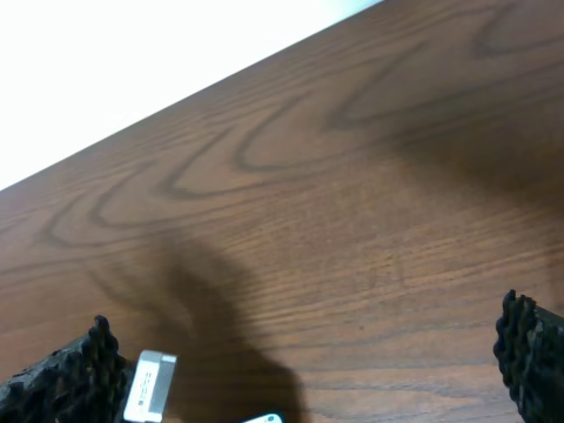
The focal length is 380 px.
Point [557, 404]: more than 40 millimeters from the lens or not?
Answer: yes
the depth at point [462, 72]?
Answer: 312 millimeters
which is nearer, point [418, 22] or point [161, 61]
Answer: point [418, 22]
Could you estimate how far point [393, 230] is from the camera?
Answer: 305 millimeters
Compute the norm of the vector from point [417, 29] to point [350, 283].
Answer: 236 millimeters
